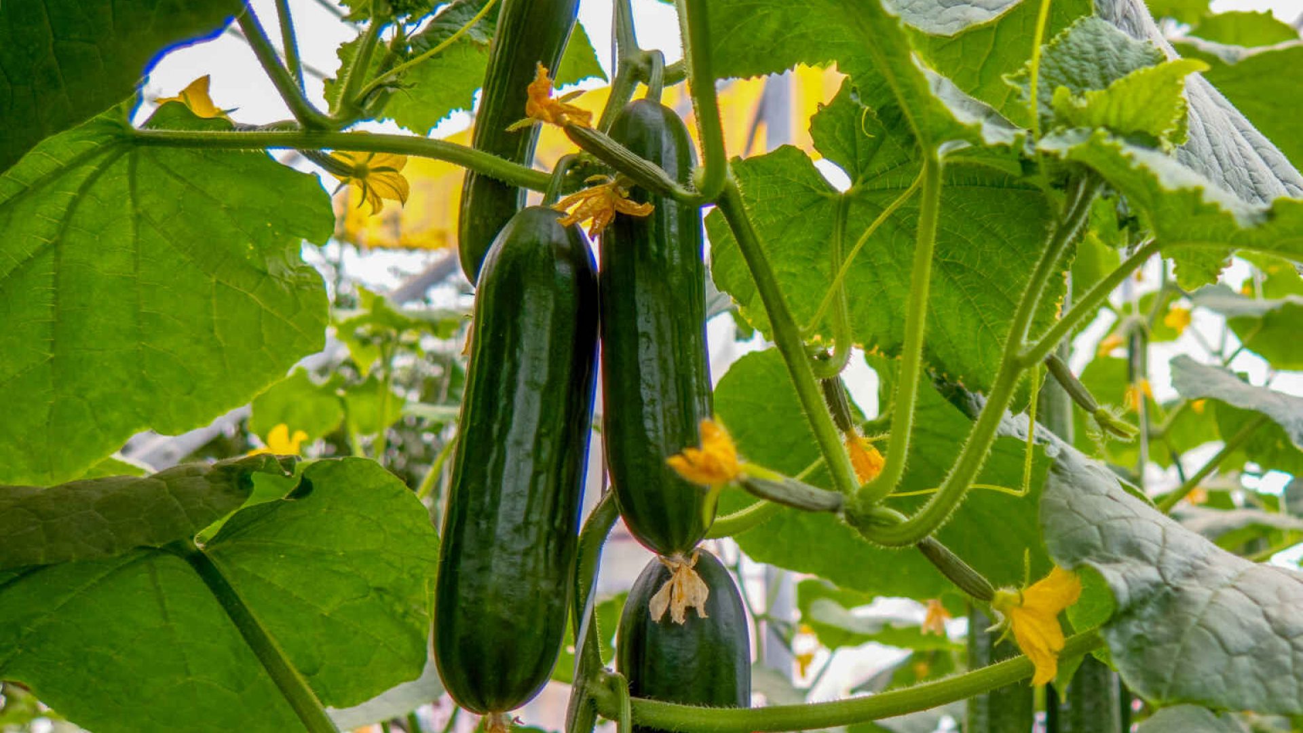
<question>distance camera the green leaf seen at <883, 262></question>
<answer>64.2 centimeters</answer>
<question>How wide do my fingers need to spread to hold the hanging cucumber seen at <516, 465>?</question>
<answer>4.1 centimeters</answer>
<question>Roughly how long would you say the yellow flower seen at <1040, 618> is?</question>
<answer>3.4 centimeters</answer>
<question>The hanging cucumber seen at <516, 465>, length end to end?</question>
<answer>15.9 centimeters</answer>
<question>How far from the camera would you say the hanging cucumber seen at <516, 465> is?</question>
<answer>53.8 centimeters</answer>
